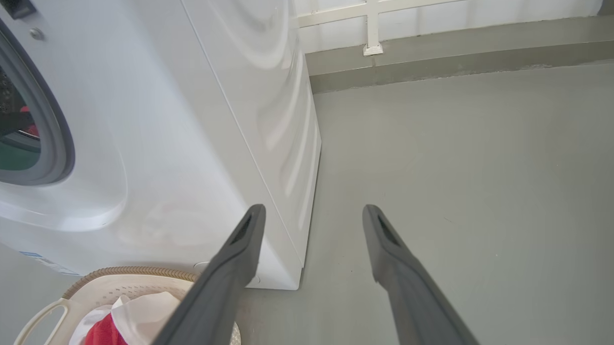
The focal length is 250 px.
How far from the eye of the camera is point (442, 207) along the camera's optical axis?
0.545 meters

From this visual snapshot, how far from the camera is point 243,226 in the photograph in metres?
0.093

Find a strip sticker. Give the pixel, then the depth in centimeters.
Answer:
[41,261], 52.9 centimeters

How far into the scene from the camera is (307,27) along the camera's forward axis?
113.9 centimetres

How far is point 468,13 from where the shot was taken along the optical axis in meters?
1.066

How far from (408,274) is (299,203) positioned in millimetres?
421

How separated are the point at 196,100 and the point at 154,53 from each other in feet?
0.139

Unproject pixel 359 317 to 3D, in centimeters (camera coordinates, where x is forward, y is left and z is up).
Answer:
(40.9, -9.2, -25.3)

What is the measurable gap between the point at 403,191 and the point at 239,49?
0.484m

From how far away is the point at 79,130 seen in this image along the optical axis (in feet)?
0.812

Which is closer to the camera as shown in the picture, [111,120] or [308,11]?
[111,120]

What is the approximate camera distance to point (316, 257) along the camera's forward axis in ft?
1.679

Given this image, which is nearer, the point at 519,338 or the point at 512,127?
the point at 519,338

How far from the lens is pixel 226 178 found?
0.792 ft

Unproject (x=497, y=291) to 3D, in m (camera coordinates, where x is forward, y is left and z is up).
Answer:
(0.396, -0.324, -0.203)

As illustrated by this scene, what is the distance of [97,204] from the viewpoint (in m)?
0.336

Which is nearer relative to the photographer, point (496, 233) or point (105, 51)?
point (105, 51)

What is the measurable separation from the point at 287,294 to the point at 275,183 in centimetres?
24.6
